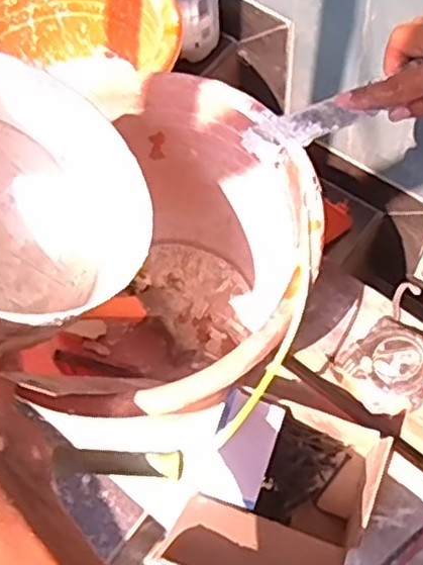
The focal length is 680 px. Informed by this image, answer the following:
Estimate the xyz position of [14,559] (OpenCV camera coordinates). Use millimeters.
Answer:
(-78, 109, 281)

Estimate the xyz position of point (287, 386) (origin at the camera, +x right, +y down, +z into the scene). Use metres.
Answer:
(0.072, 0.097, 0.647)

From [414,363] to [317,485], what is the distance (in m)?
0.14

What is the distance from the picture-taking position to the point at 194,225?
685 mm

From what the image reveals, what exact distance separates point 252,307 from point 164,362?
99mm

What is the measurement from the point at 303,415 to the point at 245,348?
166 mm

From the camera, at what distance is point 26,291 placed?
44.2 cm

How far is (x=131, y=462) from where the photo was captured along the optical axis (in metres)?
0.39

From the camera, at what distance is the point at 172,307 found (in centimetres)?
66.5

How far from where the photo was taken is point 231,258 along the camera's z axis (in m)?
0.69

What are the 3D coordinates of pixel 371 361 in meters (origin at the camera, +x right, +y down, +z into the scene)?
(0.144, 0.071, 0.615)

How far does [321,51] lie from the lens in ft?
2.72

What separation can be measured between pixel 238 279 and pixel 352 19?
1.071 ft

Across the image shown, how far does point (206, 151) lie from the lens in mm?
604

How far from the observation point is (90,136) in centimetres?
47.5

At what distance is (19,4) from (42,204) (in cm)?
36.4

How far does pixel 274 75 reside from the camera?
0.94 m

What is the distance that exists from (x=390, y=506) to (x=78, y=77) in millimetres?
581
